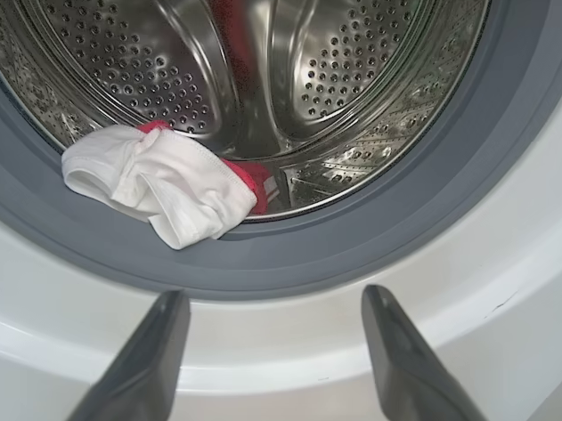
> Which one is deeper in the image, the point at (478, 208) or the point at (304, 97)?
the point at (304, 97)
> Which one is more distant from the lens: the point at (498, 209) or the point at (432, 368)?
the point at (498, 209)
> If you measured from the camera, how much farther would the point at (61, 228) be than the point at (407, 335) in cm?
16.8 centimetres
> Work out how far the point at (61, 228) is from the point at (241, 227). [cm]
12.8 centimetres
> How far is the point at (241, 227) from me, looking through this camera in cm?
33.4 centimetres
